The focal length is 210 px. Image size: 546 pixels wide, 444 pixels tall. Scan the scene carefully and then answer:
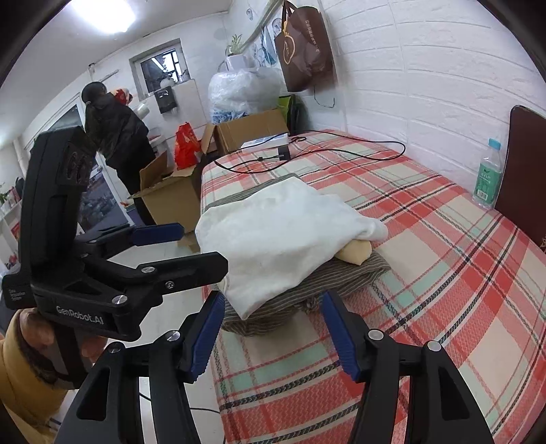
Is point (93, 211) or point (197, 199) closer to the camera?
point (197, 199)

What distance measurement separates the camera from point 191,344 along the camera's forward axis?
72 millimetres

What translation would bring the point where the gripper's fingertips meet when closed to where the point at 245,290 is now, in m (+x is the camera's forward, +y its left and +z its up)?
(0.060, 0.026, -0.011)

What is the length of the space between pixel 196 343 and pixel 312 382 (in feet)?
0.49

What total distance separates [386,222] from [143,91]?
7.578 feet

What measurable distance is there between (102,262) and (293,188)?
0.915 ft

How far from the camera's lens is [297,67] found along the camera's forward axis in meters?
0.62

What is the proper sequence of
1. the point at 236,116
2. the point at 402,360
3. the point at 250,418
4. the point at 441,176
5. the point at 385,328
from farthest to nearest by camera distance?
the point at 236,116, the point at 441,176, the point at 385,328, the point at 250,418, the point at 402,360

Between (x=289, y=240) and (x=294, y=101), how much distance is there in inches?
41.22

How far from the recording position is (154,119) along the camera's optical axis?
1534 millimetres

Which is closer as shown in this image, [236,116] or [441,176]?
[441,176]

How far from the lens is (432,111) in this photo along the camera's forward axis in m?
0.35

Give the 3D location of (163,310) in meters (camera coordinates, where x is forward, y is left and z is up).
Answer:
(1.075, 0.649, -0.418)

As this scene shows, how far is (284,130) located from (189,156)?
0.53 m

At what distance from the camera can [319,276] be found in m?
0.21

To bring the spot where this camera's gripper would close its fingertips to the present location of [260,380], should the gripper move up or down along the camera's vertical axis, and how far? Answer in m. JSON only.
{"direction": "down", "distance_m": 0.106}

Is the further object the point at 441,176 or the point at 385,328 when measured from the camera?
the point at 441,176

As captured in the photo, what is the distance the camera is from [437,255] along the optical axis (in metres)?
0.23

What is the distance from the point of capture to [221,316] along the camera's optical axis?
4.16 inches

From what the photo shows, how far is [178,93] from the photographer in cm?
149.3

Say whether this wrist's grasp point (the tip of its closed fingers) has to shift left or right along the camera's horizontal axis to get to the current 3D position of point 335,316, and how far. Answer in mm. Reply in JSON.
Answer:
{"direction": "right", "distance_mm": 29}

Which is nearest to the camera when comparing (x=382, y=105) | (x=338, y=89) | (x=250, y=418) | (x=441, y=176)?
(x=250, y=418)

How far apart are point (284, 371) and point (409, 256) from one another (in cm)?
22.0

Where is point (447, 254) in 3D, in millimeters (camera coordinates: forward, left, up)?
(229, -254, -21)

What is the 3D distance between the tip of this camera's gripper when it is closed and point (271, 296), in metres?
0.06

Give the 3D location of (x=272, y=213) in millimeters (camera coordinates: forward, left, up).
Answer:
(264, 1, 32)

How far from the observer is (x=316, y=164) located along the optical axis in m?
0.55
